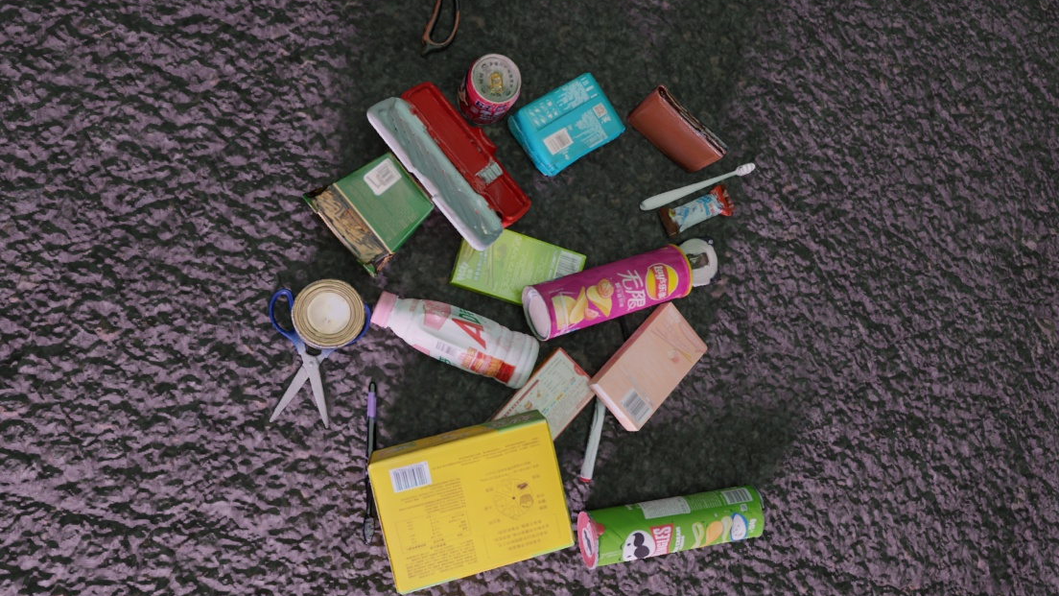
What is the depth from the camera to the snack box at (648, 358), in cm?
113.3
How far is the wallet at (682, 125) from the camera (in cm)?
114.4
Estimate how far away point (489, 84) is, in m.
1.038
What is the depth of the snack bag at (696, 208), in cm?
118.7
